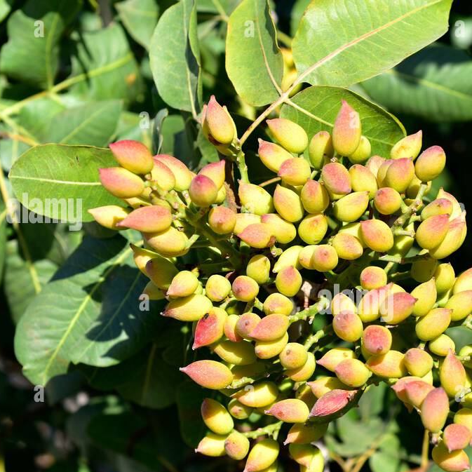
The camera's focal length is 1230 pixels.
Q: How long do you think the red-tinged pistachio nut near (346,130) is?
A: 0.020 meters
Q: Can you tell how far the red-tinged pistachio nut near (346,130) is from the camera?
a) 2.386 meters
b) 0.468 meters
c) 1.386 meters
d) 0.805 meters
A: b
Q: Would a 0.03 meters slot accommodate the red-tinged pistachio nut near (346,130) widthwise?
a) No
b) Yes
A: b
